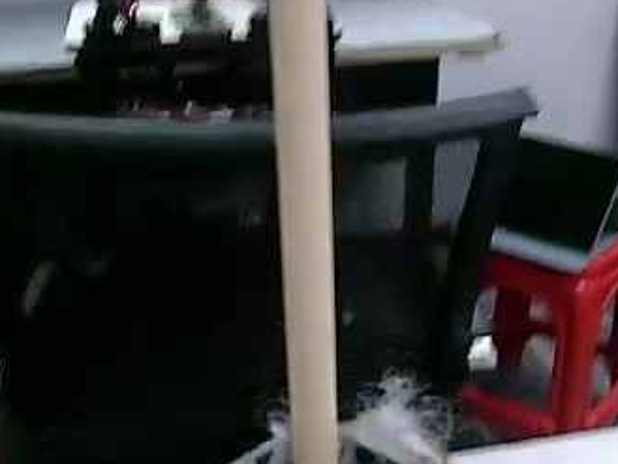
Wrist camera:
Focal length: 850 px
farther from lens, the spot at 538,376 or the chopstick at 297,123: The spot at 538,376
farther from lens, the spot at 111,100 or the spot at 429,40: The spot at 429,40
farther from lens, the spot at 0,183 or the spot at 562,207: The spot at 562,207
